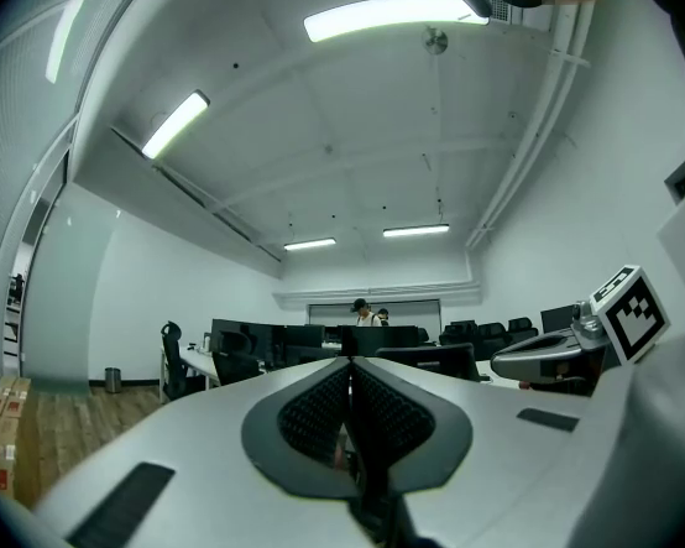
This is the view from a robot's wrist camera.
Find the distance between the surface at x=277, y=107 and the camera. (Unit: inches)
69.0 inches

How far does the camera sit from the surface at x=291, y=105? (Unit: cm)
175.1 centimeters

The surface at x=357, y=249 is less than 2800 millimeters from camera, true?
no

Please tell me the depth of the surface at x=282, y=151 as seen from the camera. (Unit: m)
2.429 meters

